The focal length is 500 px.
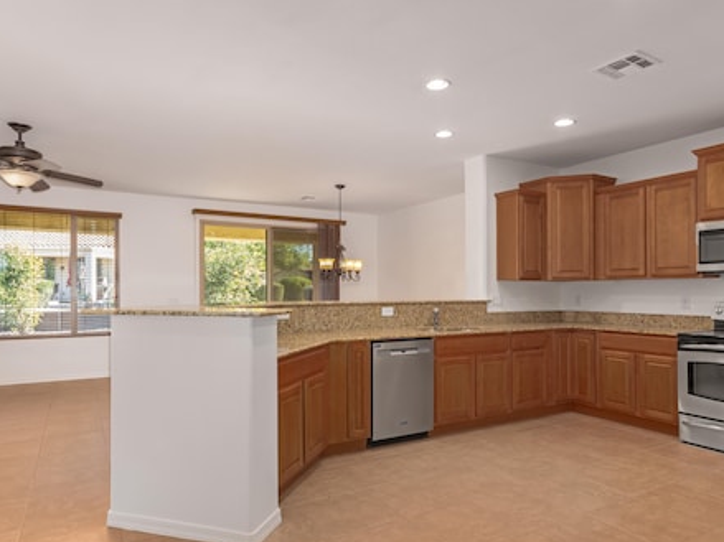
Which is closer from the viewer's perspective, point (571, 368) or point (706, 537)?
point (706, 537)

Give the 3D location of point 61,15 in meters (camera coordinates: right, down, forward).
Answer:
(-1.57, -1.33, 2.65)

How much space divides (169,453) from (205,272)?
5.51m

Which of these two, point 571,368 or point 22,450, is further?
point 571,368

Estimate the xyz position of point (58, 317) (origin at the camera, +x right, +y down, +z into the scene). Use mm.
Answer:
(-4184, 644, 6809)

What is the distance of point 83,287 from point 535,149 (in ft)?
20.2

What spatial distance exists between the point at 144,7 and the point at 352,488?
2.99 m

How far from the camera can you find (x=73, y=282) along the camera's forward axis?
22.7 ft

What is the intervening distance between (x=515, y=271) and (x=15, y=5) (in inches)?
177

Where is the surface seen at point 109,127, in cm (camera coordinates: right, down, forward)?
(-224, -127, 448)

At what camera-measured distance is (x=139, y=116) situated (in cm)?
421

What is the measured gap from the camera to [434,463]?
3642mm

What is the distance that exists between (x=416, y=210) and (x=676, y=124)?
4.65 metres

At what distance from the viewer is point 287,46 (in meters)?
3.02

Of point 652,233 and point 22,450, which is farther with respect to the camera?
point 652,233

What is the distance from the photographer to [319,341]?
365 cm

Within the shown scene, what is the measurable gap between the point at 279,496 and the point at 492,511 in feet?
4.10

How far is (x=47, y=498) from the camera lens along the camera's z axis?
2.99m

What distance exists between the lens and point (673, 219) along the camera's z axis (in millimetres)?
4538

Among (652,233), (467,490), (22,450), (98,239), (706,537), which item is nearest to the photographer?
(706,537)

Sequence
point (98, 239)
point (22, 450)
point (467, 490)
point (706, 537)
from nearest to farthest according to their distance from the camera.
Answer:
point (706, 537)
point (467, 490)
point (22, 450)
point (98, 239)

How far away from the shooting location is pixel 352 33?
2.87 meters

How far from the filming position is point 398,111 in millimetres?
4137
